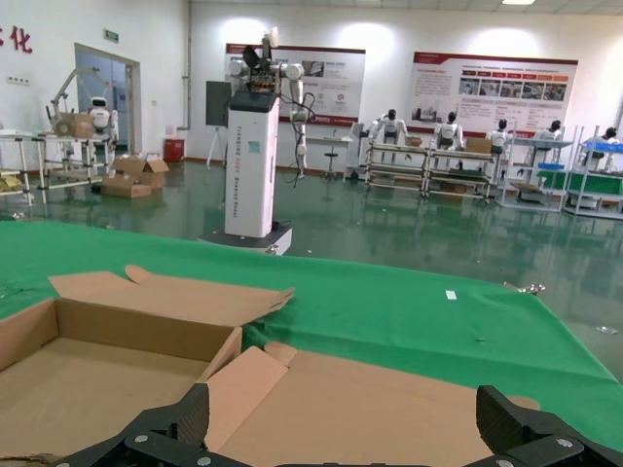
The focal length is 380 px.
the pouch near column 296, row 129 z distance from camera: Not in frame
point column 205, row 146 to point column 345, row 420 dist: 7.09 meters
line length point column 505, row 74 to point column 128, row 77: 5.88 meters
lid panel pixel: column 389, row 403
